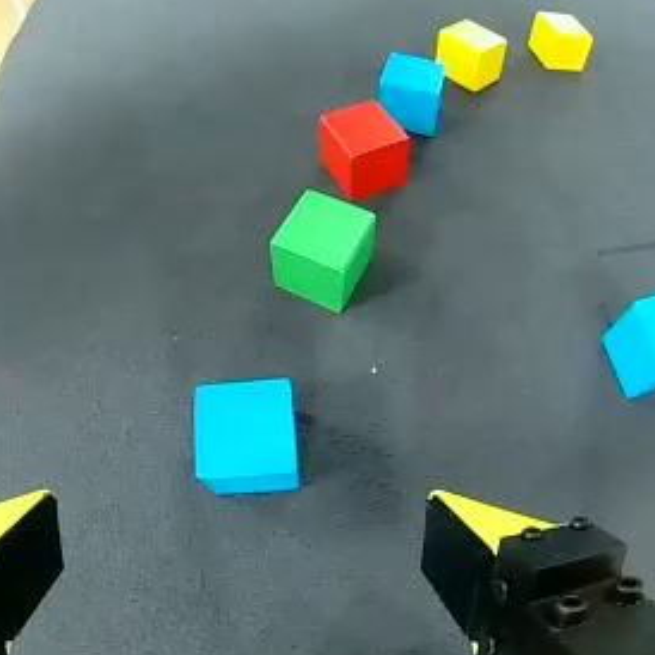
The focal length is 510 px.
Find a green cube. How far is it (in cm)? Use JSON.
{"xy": [326, 237], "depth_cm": 17.7}
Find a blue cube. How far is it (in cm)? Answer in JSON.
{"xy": [247, 421], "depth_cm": 14.7}
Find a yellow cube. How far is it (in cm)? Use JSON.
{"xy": [469, 51], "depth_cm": 23.3}
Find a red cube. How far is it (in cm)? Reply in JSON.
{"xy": [364, 147], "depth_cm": 19.8}
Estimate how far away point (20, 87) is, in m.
0.307
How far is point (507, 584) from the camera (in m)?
0.065
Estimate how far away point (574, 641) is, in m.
0.048
